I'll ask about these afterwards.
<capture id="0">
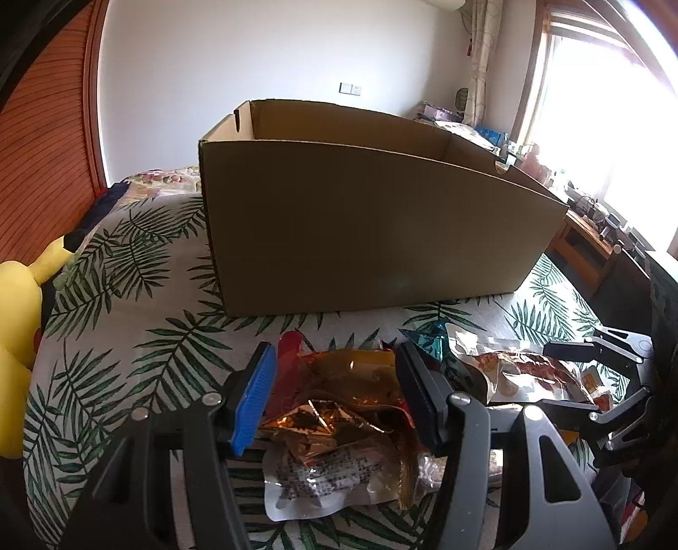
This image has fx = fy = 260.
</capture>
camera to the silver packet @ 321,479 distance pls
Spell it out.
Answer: nine centimetres
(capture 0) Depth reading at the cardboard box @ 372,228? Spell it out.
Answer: fifteen centimetres
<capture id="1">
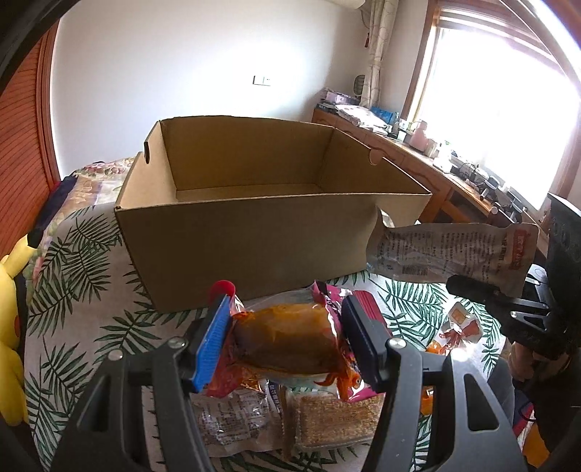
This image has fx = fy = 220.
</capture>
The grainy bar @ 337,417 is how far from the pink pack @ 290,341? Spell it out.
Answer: ten centimetres
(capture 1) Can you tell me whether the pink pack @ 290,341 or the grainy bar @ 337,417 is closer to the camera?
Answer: the pink pack
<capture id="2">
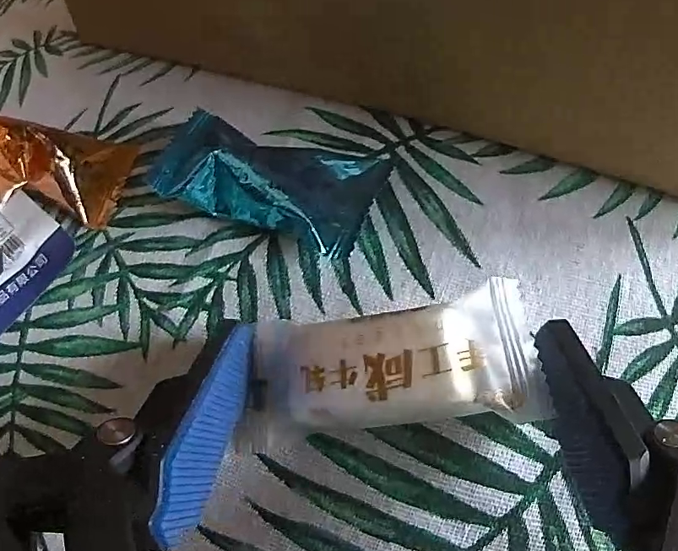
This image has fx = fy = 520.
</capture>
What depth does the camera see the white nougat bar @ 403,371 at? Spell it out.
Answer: ten centimetres
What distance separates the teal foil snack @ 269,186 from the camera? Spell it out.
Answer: fourteen centimetres
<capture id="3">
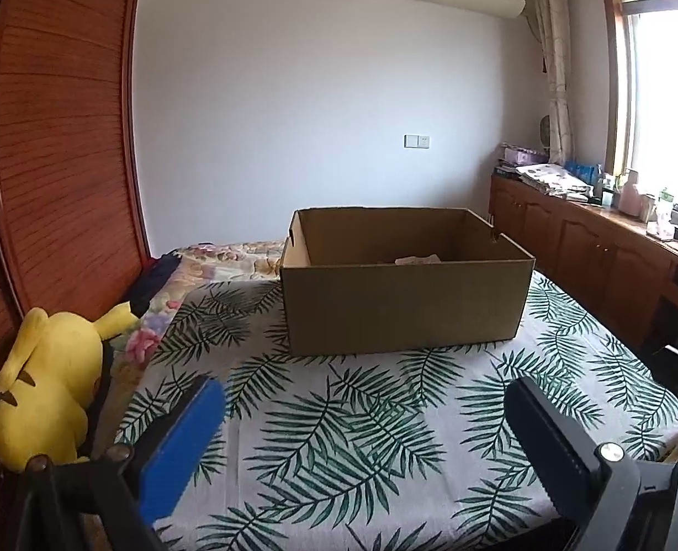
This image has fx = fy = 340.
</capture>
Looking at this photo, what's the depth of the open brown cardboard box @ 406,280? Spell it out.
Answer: thirty-six centimetres
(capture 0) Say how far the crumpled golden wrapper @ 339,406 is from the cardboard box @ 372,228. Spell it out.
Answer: ten centimetres
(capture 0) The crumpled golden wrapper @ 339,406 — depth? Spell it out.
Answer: eleven centimetres
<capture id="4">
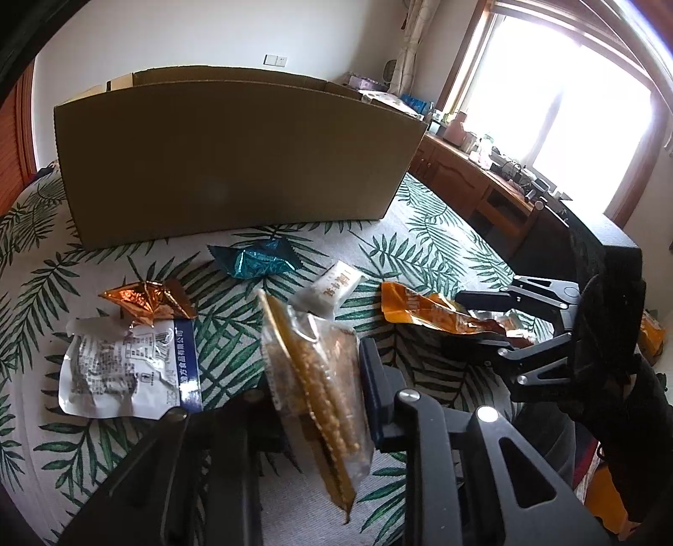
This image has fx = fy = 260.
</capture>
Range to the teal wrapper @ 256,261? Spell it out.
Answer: seventeen centimetres
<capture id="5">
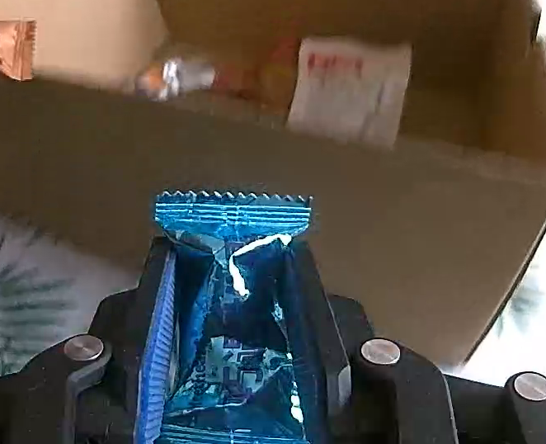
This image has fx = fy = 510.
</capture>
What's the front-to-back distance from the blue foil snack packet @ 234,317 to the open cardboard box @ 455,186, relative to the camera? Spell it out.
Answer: three centimetres
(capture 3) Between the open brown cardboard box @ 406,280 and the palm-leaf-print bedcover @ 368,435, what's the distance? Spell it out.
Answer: seventeen centimetres
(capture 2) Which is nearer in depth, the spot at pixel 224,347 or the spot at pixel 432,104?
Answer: the spot at pixel 224,347
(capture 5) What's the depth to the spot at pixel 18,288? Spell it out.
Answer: twenty-five centimetres
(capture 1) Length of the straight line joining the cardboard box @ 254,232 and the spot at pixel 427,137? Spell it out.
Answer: one hundred seventy-two centimetres
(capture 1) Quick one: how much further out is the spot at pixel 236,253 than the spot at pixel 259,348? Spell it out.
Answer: seven centimetres
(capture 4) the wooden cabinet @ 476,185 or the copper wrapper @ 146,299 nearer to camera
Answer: the copper wrapper
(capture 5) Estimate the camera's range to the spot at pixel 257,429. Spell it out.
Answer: ten centimetres
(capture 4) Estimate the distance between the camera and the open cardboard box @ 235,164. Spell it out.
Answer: sixteen centimetres
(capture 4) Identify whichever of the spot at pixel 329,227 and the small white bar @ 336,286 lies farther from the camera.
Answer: the spot at pixel 329,227
